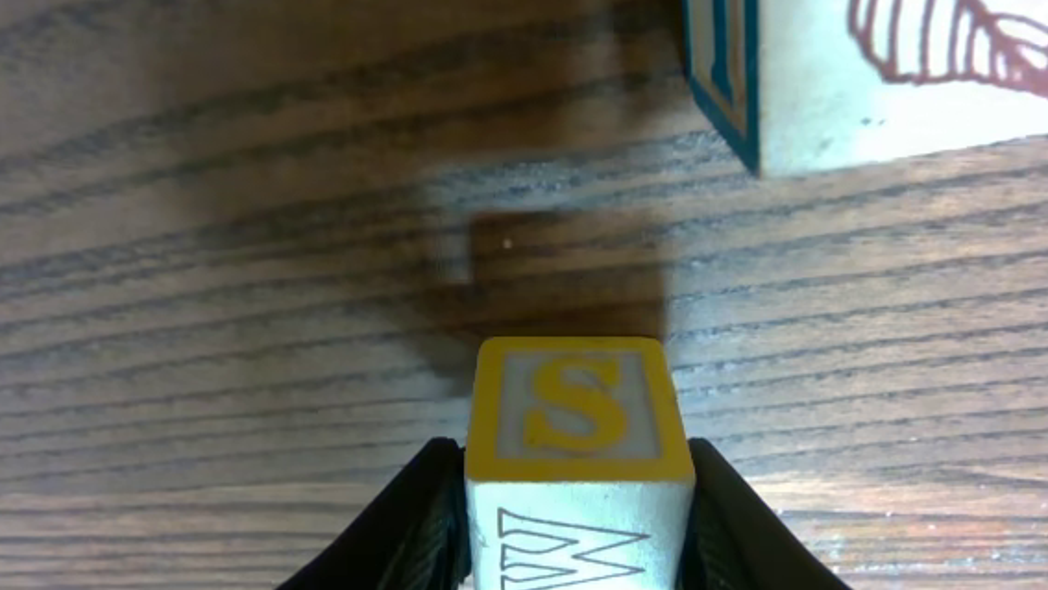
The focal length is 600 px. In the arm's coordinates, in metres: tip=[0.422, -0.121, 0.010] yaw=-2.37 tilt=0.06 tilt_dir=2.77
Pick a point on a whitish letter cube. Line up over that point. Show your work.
Whitish letter cube: pixel (579, 463)
Spot straight below the gripper: (548, 472)
Error right in the image ~ 0.004 m
Error up in the image ~ 0.016 m
Image right, in the arm's axes = (cos(yaw), sin(yaw)) = (cos(-2.37), sin(-2.37)) = (-0.717, -0.697)
Image up, in the arm's axes = (-sin(yaw), cos(yaw)) = (0.697, -0.717)
Move = error right * image right + error up * image up = 0.004 * (-0.717, -0.697) + 0.016 * (0.697, -0.717) = (0.008, -0.014) m
Goal = tip + move = (0.422, -0.121) + (0.008, -0.014) = (0.430, -0.135) m
Length of the move = sqrt(0.008**2 + (-0.014)**2) = 0.016 m
Lined up already (within 0.02 m)? 0.016 < 0.02, so yes
